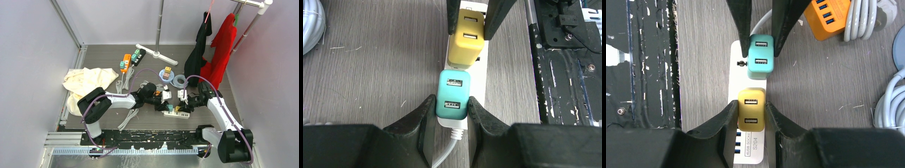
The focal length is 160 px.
the yellow plug at (x=466, y=41) along-axis offset from the fingertips = 27 millimeters
the black base rail at (x=563, y=63) offset from the gripper tips along pointing direction = 85 millimeters
fingertips → the white socket strip at (x=478, y=82) = 48 millimeters
the black base rail at (x=563, y=63) left or right of hand = Right
the yellow plug at (x=466, y=41) side relative to gripper (left/right) = Right
